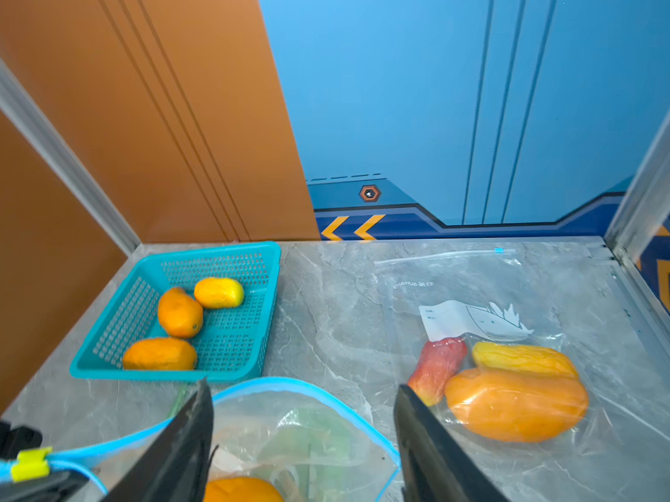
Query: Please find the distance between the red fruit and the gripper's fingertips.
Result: 40.9 cm.
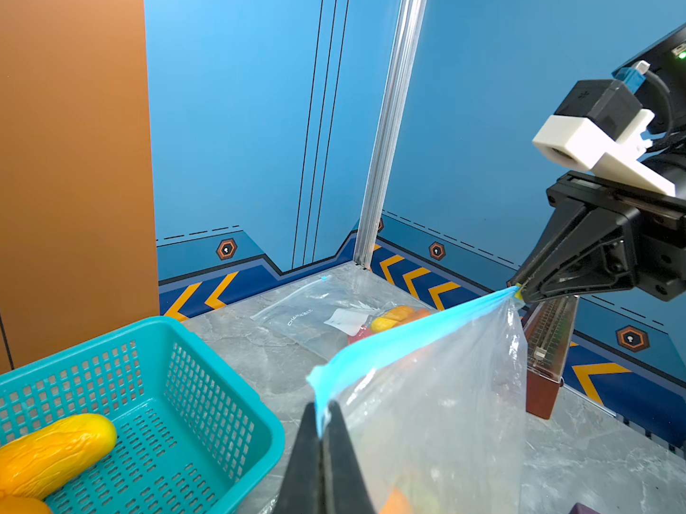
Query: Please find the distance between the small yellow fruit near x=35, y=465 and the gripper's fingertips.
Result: 39.2 cm.
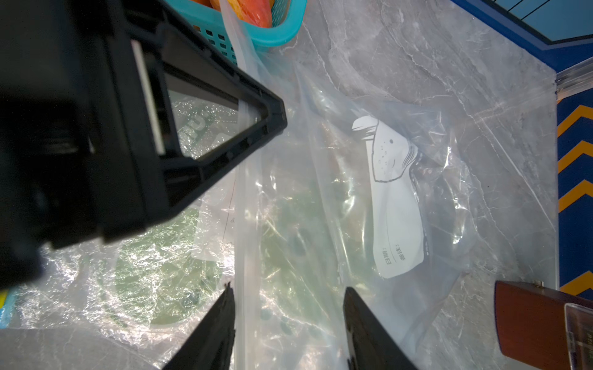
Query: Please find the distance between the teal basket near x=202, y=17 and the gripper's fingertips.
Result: 18.6 cm.
